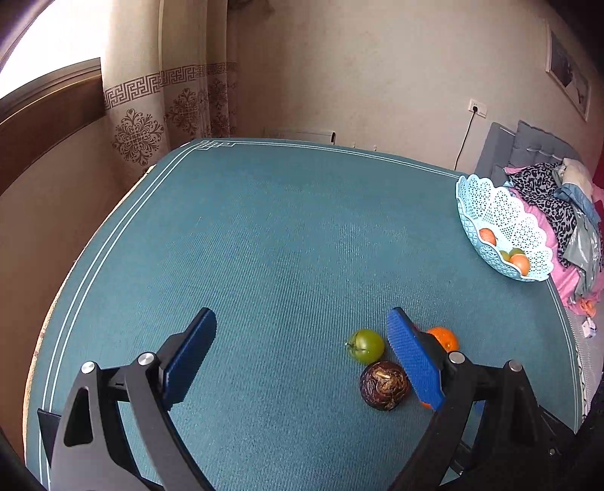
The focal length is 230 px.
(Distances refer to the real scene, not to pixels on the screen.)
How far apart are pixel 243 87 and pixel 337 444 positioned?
147.9cm

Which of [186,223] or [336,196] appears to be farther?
[336,196]

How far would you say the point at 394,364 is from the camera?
0.15 metres

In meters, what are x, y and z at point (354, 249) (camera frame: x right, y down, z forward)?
(0.063, 0.003, 0.259)

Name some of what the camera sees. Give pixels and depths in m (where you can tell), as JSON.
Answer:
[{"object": "light blue basket", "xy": [502, 211]}, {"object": "green tomato", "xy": [366, 346], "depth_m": 0.159}, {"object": "curtain", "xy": [165, 99]}]

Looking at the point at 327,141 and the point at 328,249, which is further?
the point at 327,141

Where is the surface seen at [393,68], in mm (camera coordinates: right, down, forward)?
(541, -1029, 958)

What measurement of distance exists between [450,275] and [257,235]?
24.1cm

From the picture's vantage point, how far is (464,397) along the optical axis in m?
0.05

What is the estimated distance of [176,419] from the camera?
4.81 inches

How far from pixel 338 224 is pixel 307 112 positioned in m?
1.19

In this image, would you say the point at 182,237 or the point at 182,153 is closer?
the point at 182,237

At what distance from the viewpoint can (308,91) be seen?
1.11m

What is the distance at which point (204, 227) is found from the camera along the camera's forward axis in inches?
10.22

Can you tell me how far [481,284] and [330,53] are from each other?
4.319 ft

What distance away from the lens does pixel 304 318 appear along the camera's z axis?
0.20 meters

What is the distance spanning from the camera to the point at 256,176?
0.35m

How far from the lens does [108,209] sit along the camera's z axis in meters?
0.44
